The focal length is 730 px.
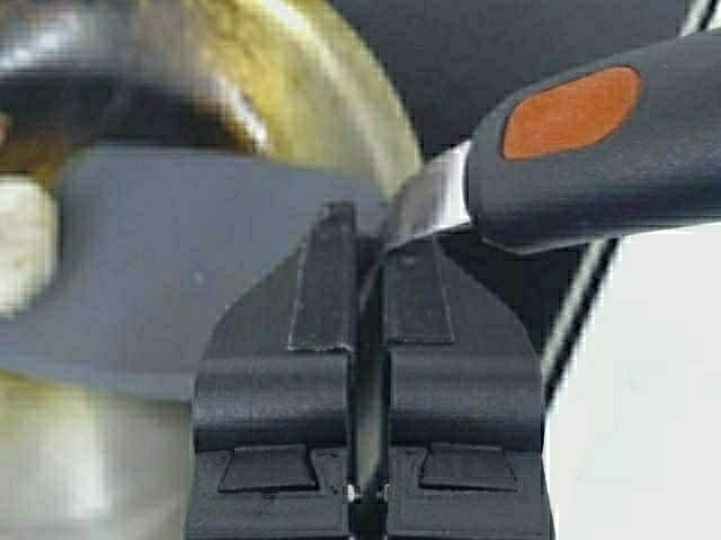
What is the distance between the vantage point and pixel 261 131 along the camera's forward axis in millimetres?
232

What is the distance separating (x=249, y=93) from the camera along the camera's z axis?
23.7 cm
